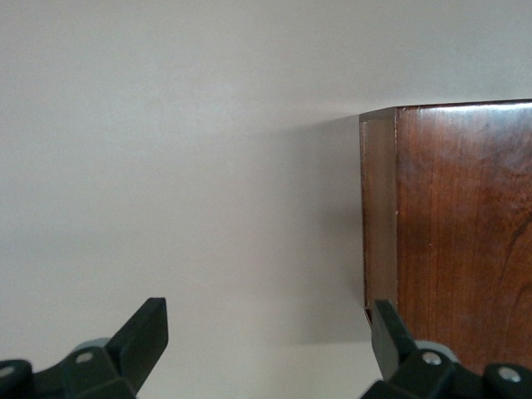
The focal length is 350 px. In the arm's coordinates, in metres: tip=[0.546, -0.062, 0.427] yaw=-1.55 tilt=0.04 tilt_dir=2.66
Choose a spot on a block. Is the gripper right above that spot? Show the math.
Block: at (470, 182)
Going straight down, the gripper lands at: (290, 191)
Offset right in the image: about 0.201 m
Offset up in the image: about 0.036 m
Image right, in the arm's axes = (cos(yaw), sin(yaw)) = (cos(-1.55), sin(-1.55)) = (0.021, -1.000)
Image up, in the arm's axes = (-sin(yaw), cos(yaw)) = (1.000, 0.021)
Move = offset right * image right + offset up * image up = 0.201 * (0.021, -1.000) + 0.036 * (1.000, 0.021) = (0.040, -0.200) m
Target = tip + move = (0.546, -0.062) + (0.040, -0.200) = (0.586, -0.262) m
Distance to move = sqrt(0.040^2 + (-0.200)^2) = 0.204 m
Lined up (within 0.02 m)? 0.204 >= 0.02, so no
